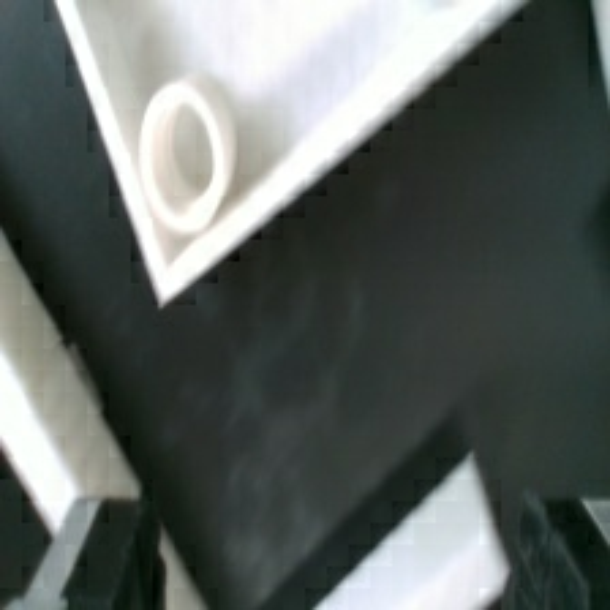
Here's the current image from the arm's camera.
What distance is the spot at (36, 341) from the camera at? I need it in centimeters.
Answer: 20.2 centimeters
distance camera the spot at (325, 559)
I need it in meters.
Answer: 0.237 meters
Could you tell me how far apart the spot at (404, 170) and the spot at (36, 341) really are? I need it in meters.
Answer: 0.176 meters
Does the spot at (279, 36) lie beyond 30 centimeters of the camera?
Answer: No
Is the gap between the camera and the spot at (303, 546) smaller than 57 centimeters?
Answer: Yes
